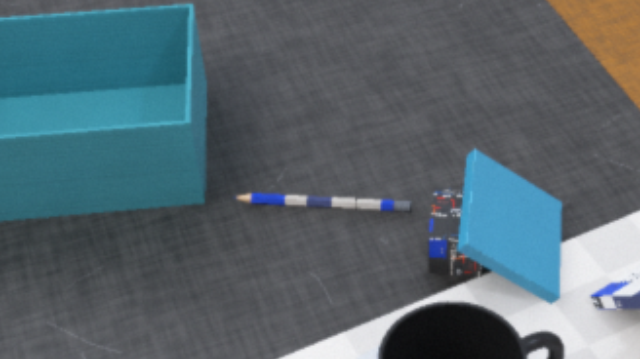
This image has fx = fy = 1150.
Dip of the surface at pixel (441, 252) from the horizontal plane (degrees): 90
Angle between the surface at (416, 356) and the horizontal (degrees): 90
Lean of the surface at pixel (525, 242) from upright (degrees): 54
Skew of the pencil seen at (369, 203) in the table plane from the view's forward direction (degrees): 79
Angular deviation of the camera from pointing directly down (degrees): 46
